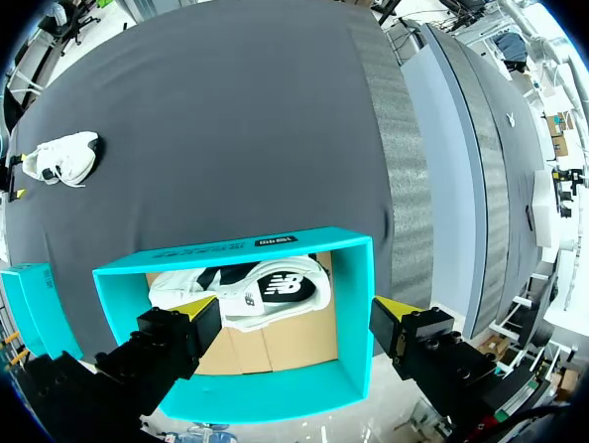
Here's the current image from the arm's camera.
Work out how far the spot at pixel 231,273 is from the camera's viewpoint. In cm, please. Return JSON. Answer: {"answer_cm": 26.8}
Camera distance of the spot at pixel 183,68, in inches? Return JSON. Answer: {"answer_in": 11.9}
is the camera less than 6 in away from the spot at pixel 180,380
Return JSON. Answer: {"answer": false}
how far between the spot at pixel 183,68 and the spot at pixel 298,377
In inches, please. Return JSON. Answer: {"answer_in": 26.6}
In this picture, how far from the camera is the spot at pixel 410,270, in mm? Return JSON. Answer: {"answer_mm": 407}
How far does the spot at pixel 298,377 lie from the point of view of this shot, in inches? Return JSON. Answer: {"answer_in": 13.2}
